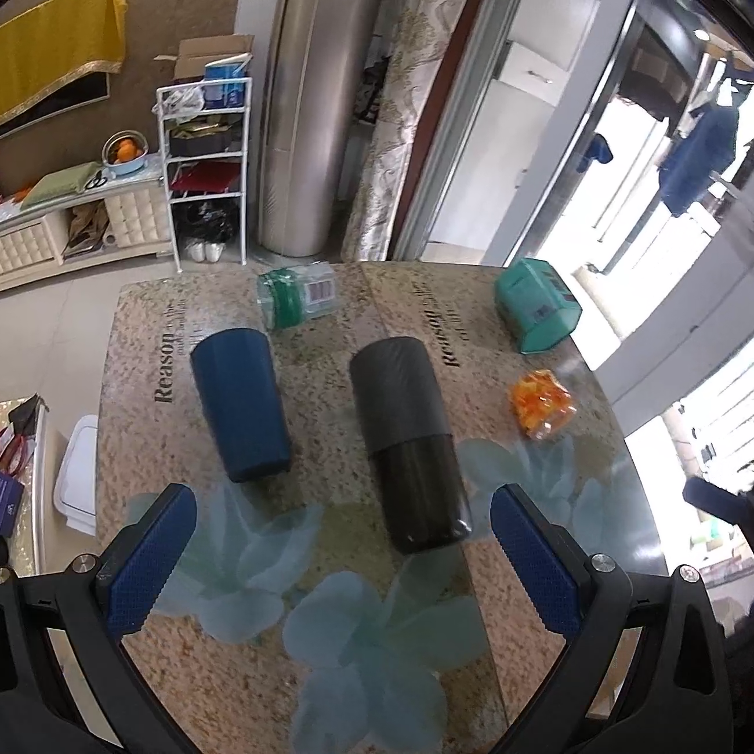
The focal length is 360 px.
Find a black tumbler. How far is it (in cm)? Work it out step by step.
Pixel: (406, 456)
Endpoints: (367, 455), (451, 433)
Size in the image = sqrt((451 - 367)^2 + (455 - 433)^2) = 87 px
True size: about 7.0 cm
Distance = focal length * true size / size in the image = 360 * 7.0 / 87 = 29.0 cm
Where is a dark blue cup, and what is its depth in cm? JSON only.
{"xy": [240, 406], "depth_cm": 26.7}
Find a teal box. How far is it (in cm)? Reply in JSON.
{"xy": [537, 304], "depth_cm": 38.5}
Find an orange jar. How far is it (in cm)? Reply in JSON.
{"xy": [542, 403], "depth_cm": 33.6}
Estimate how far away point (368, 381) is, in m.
0.300
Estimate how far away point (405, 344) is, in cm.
30.5
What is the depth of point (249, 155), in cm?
119.8
